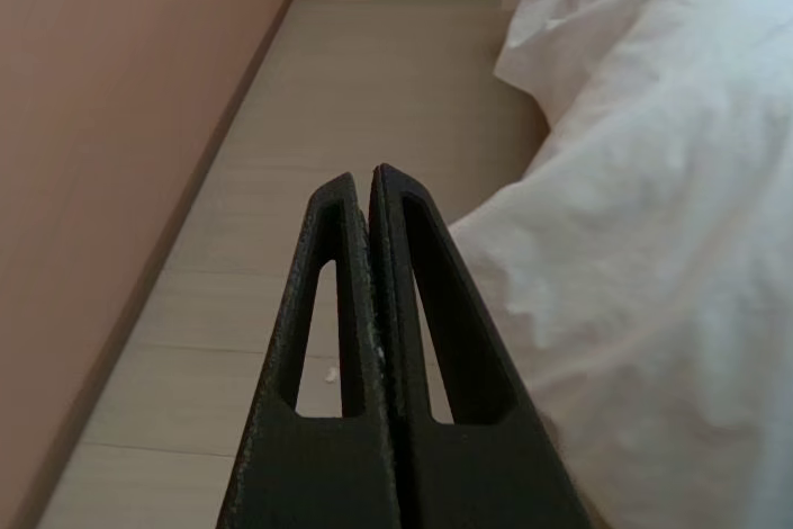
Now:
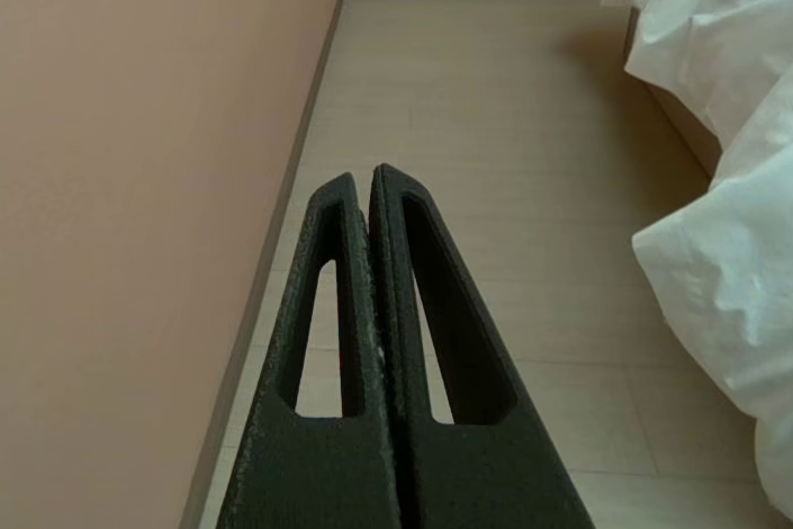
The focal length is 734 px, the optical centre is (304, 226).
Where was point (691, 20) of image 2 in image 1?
[544, 25]
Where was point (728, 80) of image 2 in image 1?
[561, 85]
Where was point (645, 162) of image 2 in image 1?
hidden
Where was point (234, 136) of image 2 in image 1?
[102, 138]
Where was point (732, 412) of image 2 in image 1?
hidden
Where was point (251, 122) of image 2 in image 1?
[132, 123]
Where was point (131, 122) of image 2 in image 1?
out of view
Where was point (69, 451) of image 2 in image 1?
out of view
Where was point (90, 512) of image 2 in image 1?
out of view
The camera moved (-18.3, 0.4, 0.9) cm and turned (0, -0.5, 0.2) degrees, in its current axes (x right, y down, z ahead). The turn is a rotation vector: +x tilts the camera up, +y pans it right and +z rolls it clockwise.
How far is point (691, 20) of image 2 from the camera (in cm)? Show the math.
Match in image 1: (544, 25)
Lens distortion: small
Without the rotation = (544, 25) rotated by (0, 0.5, -0.2) degrees = (550, 24)
Shift in x = 550 - 691 = -141 px
Pixels from centre = 550 - 304 = 246 px
Depth = (focal length * move right - pixels from centre * move ahead) / shift = (734 * (-18.3) - 246 * 0.9) / (-141) = (-13432.2 - 221.4) / (-141) = -13653.6 / (-141) = 96.8 cm
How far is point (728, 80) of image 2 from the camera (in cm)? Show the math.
Match in image 1: (561, 85)
Lens distortion: small
Without the rotation = (561, 85) rotated by (0, 0.5, -0.2) degrees = (568, 84)
Shift in x = 568 - 728 = -160 px
Pixels from centre = 568 - 304 = 264 px
Depth = (focal length * move right - pixels from centre * move ahead) / shift = (734 * (-18.3) - 264 * 0.9) / (-160) = (-13432.2 - 237.6) / (-160) = -13669.8 / (-160) = 85.4 cm
